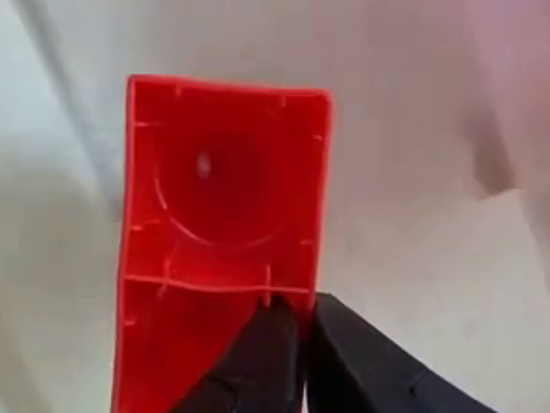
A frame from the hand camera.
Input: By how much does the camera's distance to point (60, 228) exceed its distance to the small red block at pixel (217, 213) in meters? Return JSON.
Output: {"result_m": 0.031}
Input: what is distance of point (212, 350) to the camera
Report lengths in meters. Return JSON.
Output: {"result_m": 0.101}
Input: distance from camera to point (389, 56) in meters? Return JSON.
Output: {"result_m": 0.135}
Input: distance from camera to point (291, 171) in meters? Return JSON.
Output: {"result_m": 0.098}
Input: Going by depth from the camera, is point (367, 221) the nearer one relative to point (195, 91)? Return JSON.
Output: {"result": false}
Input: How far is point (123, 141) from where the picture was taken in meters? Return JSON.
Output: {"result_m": 0.131}
